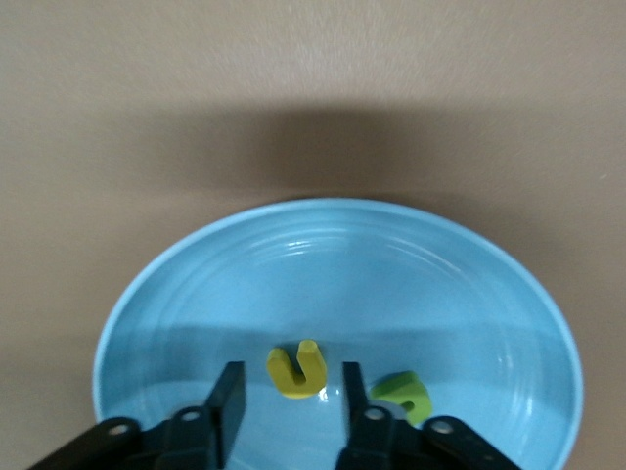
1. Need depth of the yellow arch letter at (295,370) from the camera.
0.171 m.
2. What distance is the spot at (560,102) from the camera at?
0.135 m.
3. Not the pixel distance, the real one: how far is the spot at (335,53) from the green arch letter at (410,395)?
0.143 m.
